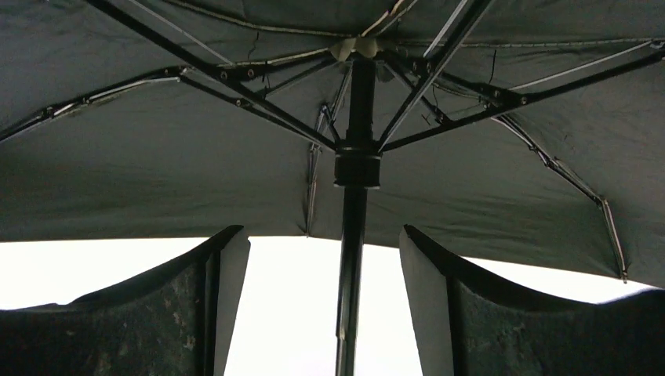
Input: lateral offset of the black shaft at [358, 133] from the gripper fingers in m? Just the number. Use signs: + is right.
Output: +0.017
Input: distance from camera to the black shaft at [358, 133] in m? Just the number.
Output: 0.166
